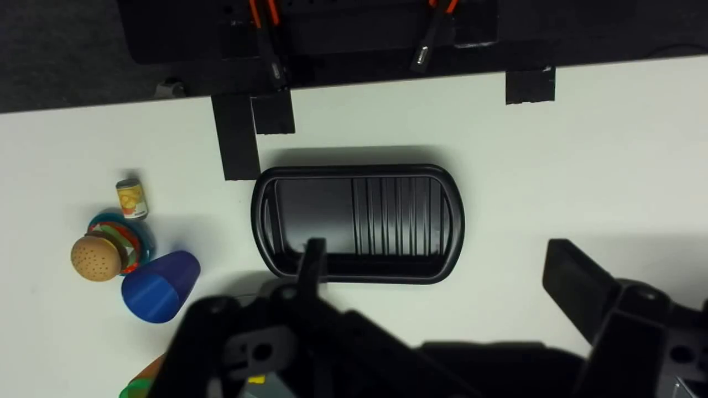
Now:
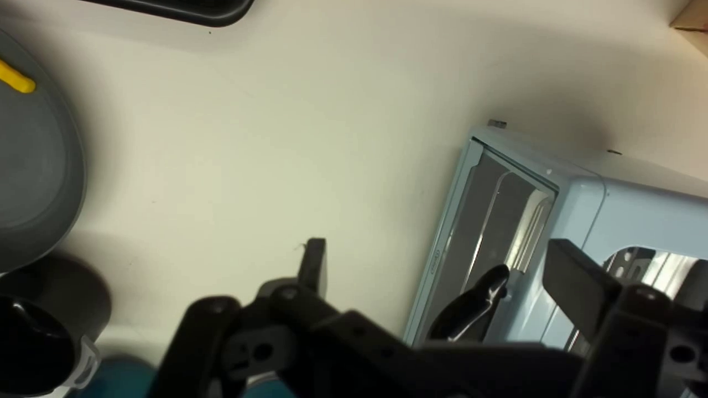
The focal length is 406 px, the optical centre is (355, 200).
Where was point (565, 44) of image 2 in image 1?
out of view
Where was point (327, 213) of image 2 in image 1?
hidden
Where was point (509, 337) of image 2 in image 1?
out of view
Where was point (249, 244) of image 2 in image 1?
out of view
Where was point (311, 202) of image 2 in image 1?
hidden
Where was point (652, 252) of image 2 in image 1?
out of view
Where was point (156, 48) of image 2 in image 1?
[387, 292]
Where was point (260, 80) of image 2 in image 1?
[459, 300]
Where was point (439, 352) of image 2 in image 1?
on the gripper
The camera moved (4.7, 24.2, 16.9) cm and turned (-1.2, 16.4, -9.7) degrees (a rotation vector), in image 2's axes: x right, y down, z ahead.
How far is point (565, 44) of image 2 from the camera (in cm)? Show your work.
Same point in image 1: out of view, so can't triangulate
Depth ≈ 38.7 cm
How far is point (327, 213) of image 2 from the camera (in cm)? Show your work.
Same point in image 1: hidden, so can't triangulate
Depth ≈ 43.3 cm
